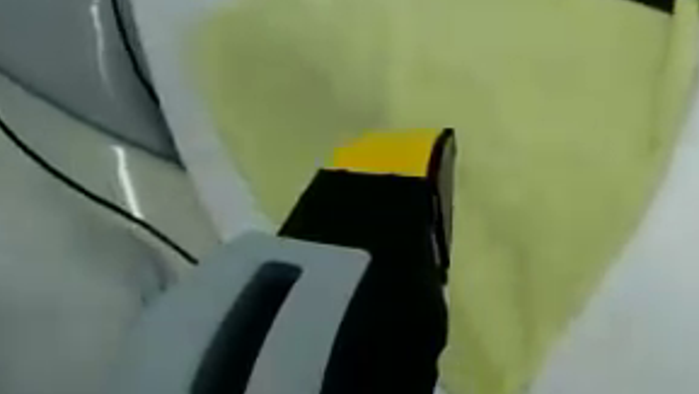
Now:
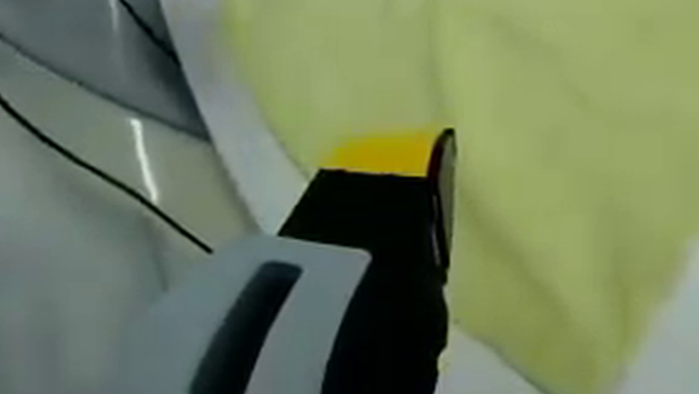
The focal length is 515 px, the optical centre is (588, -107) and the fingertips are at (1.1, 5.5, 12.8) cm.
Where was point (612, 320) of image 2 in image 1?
[518, 341]
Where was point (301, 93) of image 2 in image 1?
[263, 130]
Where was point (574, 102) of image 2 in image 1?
[497, 147]
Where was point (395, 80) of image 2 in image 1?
[344, 122]
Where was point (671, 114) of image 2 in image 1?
[582, 161]
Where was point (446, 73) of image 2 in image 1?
[389, 117]
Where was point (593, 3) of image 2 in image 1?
[520, 55]
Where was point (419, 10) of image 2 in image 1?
[369, 56]
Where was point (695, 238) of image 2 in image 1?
[596, 273]
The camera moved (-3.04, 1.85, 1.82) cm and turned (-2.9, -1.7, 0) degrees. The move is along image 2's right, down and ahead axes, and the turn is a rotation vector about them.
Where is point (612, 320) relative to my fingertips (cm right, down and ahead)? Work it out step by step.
In image 1: (518, 341)
Lens distortion: too large to triangulate
Estimated depth: about 12.8 cm
Right of the camera: about 0.8 cm
Down from the camera: about 14.3 cm
From the fingertips = (right, down, depth) - fingertips = (0.8, 14.3, 12.8) - (1.1, 5.5, 12.8) = (-0.3, 8.8, 0.0) cm
Would closing now pinch that exact spot? no
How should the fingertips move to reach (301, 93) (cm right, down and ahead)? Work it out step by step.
In image 1: (263, 130)
Lens distortion: too large to triangulate
Estimated depth: about 23.5 cm
Right of the camera: about -15.8 cm
Down from the camera: about 10.9 cm
From the fingertips = (right, down, depth) - fingertips = (-15.8, 10.9, 23.5) - (1.1, 5.5, 12.8) = (-16.9, 5.4, 10.7) cm
Would closing now pinch that exact spot? no
